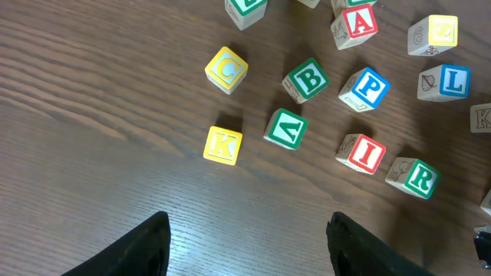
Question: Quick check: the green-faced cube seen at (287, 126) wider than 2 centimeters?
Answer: yes

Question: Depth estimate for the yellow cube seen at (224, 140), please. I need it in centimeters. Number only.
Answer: 22.6

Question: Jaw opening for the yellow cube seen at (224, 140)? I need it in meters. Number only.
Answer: 0.030

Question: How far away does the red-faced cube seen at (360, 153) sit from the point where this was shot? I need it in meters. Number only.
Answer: 0.235

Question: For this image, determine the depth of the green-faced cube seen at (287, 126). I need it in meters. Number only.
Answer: 0.230

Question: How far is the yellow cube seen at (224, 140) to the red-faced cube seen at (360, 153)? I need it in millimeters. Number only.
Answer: 129

